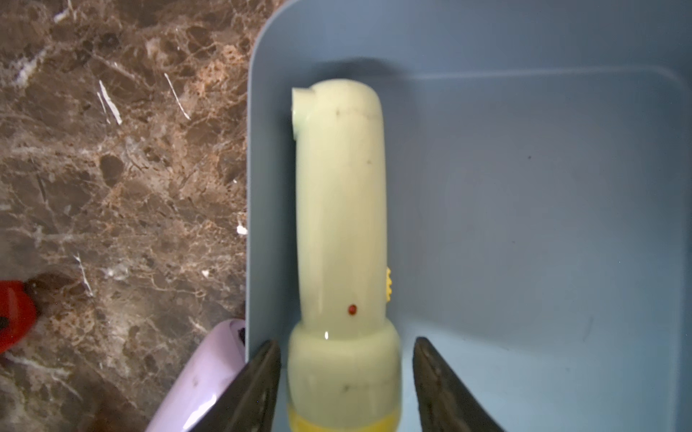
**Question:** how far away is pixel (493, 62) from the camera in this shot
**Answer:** I'd estimate 10.5 cm.

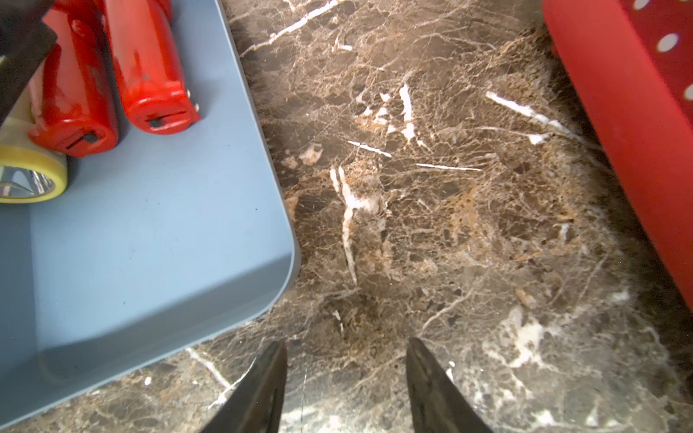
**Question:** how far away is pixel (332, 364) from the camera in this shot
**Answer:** I'd estimate 13.6 cm.

